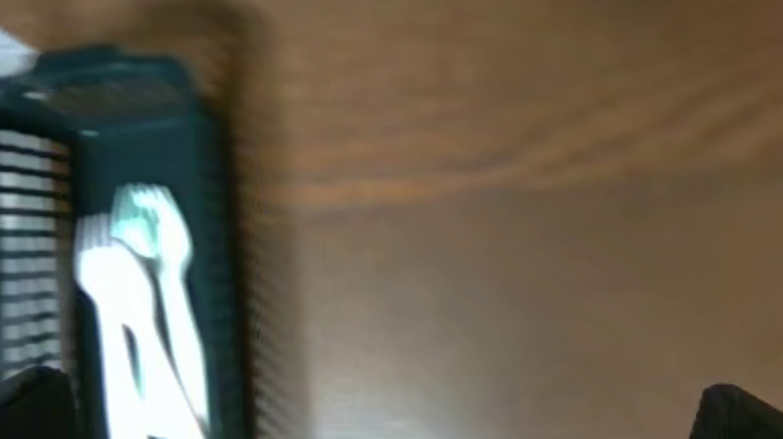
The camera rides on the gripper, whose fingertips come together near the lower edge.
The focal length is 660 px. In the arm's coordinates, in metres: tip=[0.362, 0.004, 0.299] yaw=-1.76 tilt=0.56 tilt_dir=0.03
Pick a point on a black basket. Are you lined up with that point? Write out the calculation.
Black basket: pixel (98, 122)
Spot straight below the gripper: (448, 306)
Error right in the picture ≈ -0.222 m
Error up in the picture ≈ 0.114 m
Picture right, in the arm's axes = (cos(yaw), sin(yaw)) = (cos(-1.76), sin(-1.76)) = (-0.188, -0.982)
Picture up, in the arm's axes = (-sin(yaw), cos(yaw)) = (0.982, -0.188)
Move = error right × picture right + error up × picture up = -0.222 × (-0.188, -0.982) + 0.114 × (0.982, -0.188) = (0.154, 0.197) m
Target = tip + move = (0.362, 0.004) + (0.154, 0.197) = (0.516, 0.201) m
Length of the move = √(0.154² + 0.197²) = 0.250 m
Lined up (within 0.02 m)? 0.250 ≥ 0.02, so no
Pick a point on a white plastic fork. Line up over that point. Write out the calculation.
White plastic fork: pixel (148, 409)
Spot straight below the gripper: (448, 306)
Error right in the picture ≈ -0.184 m
Error up in the picture ≈ -0.066 m
Picture right, in the arm's axes = (cos(yaw), sin(yaw)) = (cos(-1.76), sin(-1.76)) = (-0.188, -0.982)
Picture up, in the arm's axes = (-sin(yaw), cos(yaw)) = (0.982, -0.188)
Move = error right × picture right + error up × picture up = -0.184 × (-0.188, -0.982) + (-0.066) × (0.982, -0.188) = (-0.030, 0.193) m
Target = tip + move = (0.362, 0.004) + (-0.030, 0.193) = (0.332, 0.197) m
Length of the move = √((-0.030)² + 0.193²) = 0.195 m
Lined up already (within 0.02 m)? 0.195 ≥ 0.02, so no
